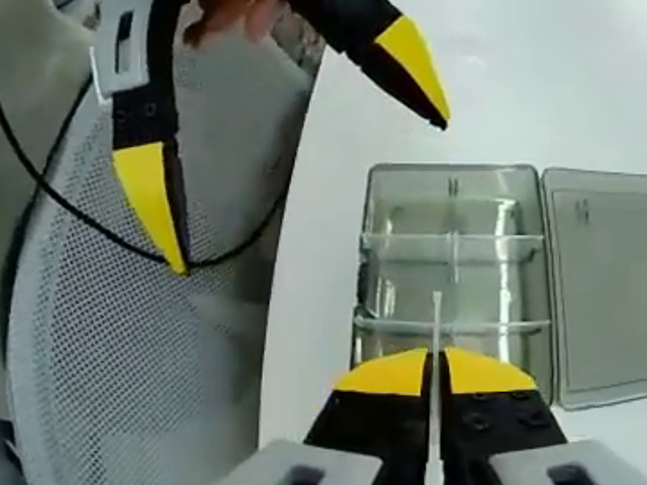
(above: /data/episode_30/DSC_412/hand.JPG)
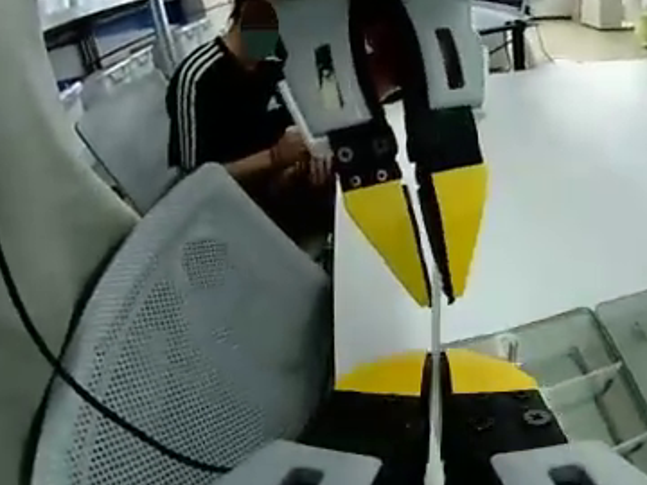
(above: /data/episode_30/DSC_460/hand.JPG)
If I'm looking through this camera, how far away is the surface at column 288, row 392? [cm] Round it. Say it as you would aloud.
Thirty centimetres
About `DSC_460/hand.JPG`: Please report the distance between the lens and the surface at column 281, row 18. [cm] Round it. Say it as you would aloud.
Thirteen centimetres
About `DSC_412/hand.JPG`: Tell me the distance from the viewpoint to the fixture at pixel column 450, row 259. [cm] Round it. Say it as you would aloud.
Twenty-six centimetres
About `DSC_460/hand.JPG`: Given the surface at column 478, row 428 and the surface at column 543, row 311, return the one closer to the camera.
The surface at column 478, row 428
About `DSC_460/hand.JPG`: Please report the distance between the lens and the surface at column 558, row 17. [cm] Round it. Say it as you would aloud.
Three hundred thirty-seven centimetres
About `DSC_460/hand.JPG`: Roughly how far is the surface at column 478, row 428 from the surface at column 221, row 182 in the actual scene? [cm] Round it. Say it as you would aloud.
Twenty-nine centimetres
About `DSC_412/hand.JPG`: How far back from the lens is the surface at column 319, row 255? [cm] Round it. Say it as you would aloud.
Thirty centimetres
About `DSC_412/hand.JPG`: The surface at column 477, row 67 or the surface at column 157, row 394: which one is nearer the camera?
The surface at column 157, row 394
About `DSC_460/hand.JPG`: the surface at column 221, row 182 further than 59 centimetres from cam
No
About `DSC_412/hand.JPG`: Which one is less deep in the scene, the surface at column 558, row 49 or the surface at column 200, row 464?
The surface at column 200, row 464
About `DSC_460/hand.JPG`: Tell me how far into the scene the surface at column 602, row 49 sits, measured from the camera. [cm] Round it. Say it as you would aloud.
Two hundred forty-eight centimetres
